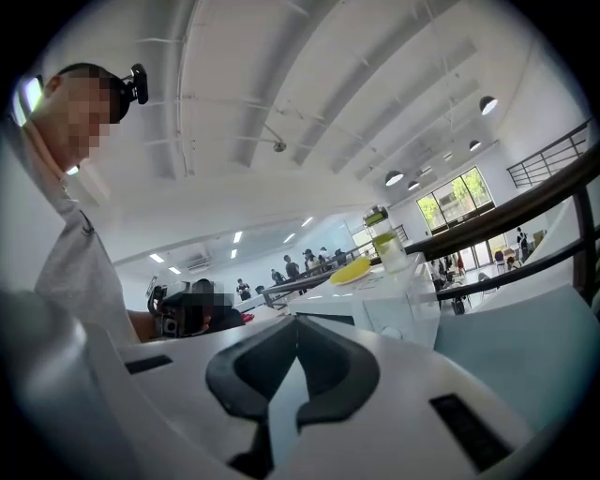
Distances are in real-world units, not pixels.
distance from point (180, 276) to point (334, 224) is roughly 6.9 metres
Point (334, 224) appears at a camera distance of 5.6 metres.
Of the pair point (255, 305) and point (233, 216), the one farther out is point (255, 305).
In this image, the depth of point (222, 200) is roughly 2.3 metres.
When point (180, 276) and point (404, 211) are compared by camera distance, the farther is point (404, 211).
